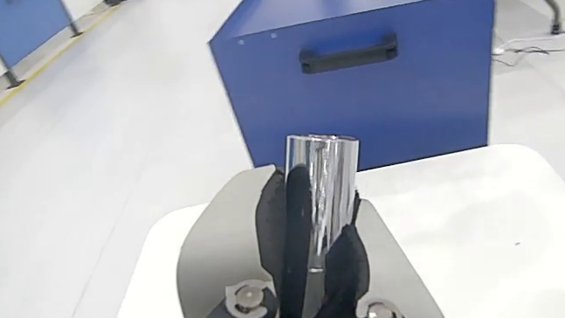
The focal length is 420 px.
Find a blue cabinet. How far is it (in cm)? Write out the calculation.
Location: (350, 68)
Edges: (224, 85), (492, 29)
Size in the image = √((492 − 224)² + (85 − 29)²) = 274 px
Real size ≈ 40.3 cm
Distance = focal length × real size ÷ size in the image = 420 × 40.3 ÷ 274 = 61.8 cm
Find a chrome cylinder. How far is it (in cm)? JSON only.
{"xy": [323, 183], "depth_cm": 11.1}
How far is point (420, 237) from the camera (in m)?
0.53
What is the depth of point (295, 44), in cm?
60.8
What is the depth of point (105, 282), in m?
1.52
